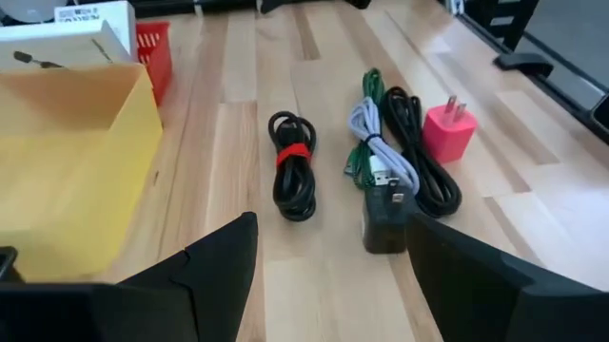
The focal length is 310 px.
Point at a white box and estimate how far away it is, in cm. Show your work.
Position in the image: (67, 44)
Edges: (63, 23), (65, 67)
Span in pixels = √((65 − 63)² + (67 − 23)²) = 44 px
Physical span ≈ 4.0 cm
Depth = focal length × physical span ÷ span in pixels = 310 × 4.0 ÷ 44 = 28.2 cm
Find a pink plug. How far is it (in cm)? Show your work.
Position in the image: (451, 123)
Edges: (434, 108), (463, 152)
Span in pixels = √((463 − 434)² + (152 − 108)²) = 53 px
Physical span ≈ 4.7 cm
Depth = focal length × physical span ÷ span in pixels = 310 × 4.7 ÷ 53 = 27.5 cm
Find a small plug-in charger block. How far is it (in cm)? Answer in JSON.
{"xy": [390, 204], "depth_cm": 19.9}
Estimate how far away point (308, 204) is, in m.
0.22
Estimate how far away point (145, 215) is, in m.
0.25
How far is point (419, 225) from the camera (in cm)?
9.6
